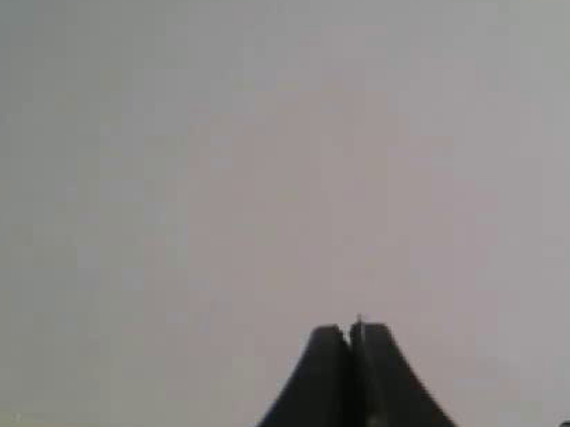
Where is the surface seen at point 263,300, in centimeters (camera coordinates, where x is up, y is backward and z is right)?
(-7.1, -56.3, -1.7)

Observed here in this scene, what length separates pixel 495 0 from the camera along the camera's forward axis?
0.493 metres

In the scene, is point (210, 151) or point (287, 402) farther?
point (210, 151)

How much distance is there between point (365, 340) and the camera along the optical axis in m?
0.110

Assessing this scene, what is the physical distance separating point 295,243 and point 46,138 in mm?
221

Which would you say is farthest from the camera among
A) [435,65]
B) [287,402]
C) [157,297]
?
[157,297]

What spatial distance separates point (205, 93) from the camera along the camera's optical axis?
0.543 meters

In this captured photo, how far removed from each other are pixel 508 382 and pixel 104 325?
1.101 ft

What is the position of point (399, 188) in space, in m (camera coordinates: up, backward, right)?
(0.019, -0.528, 0.089)

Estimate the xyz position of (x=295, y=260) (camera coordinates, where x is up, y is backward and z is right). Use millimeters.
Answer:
(-38, -552, 9)

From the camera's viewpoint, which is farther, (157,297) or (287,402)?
(157,297)

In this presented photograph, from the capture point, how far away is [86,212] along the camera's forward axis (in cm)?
58.0

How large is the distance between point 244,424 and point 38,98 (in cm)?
31.7

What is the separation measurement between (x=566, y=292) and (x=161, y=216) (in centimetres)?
32.8

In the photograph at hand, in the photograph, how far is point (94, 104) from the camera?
56.2 cm

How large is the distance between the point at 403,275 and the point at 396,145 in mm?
104

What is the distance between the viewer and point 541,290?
52.0cm

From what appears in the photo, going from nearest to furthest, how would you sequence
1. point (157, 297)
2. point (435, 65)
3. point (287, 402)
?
point (287, 402) → point (435, 65) → point (157, 297)

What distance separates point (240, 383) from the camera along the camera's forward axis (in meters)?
0.578

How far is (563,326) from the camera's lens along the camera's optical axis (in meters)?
0.521

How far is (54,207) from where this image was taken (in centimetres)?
58.4

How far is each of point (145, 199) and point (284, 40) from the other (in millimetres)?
171

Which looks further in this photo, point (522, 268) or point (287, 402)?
point (522, 268)
